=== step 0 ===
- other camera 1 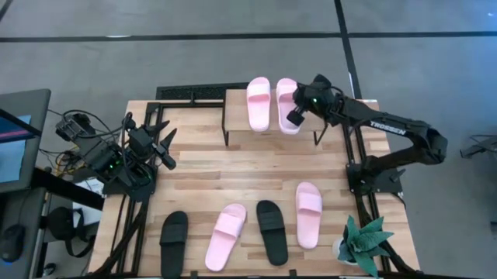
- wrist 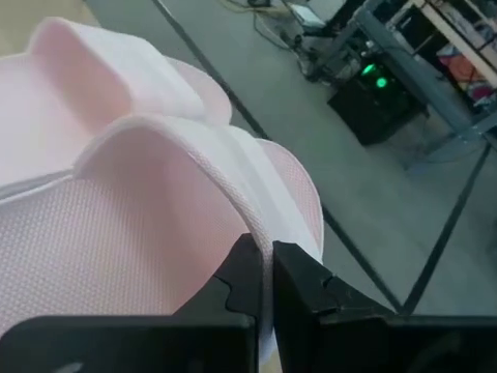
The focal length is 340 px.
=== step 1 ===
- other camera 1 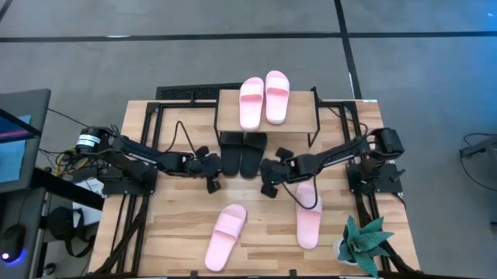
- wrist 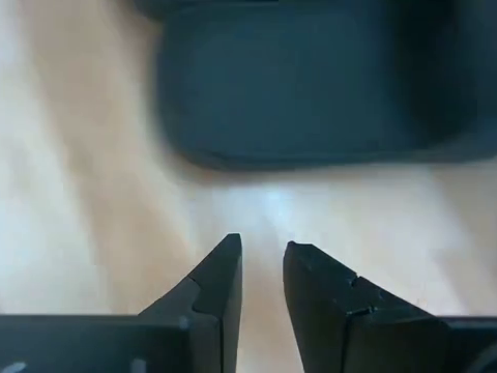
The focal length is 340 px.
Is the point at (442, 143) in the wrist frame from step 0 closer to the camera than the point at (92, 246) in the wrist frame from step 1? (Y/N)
N
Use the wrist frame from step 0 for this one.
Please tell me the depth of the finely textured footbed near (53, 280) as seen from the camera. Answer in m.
0.11
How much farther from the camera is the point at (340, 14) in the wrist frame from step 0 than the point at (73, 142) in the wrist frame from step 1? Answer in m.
2.80
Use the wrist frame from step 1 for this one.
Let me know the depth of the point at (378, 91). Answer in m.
0.18
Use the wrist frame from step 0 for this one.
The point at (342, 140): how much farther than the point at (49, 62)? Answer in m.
2.23
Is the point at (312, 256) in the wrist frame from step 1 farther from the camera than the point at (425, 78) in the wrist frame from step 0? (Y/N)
N
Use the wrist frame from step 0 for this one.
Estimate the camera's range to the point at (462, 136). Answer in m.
2.43
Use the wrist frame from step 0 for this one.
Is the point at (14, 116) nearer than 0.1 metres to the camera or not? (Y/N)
N
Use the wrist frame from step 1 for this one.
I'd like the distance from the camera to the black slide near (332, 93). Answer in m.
0.18
